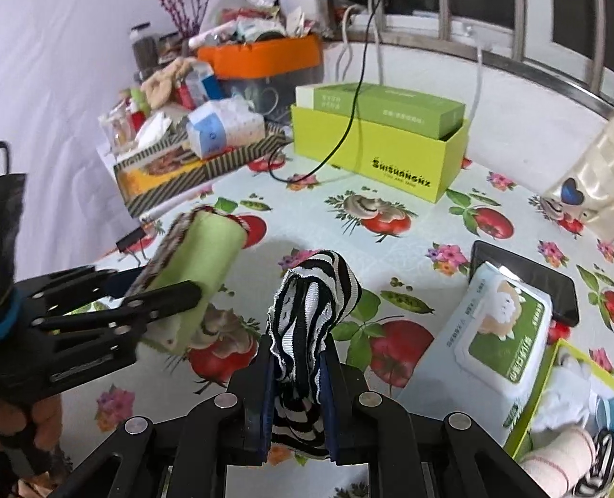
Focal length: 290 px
**Depth of the black-and-white striped cloth near x=313, y=304 from the viewer? (in centimetres)**
9.8 centimetres

**Can you tell if the surface at x=102, y=212 is more than 70 centimetres away from the camera? Write 1 for yes and 0 for no.**
1

**What's the straight distance from the surface at x=354, y=155 over to the black-and-white striped cloth near x=313, y=304? (in centimetres)**
38.4 centimetres

**What margin of depth does the surface at x=354, y=155 have over the surface at x=305, y=308? (in centimetres)**
34.0 centimetres

**which is deeper the surface at x=127, y=111 or the surface at x=253, y=375**
The surface at x=127, y=111

**From the camera's point of view, is the surface at x=387, y=64 or the surface at x=516, y=406 farther away?**
The surface at x=387, y=64

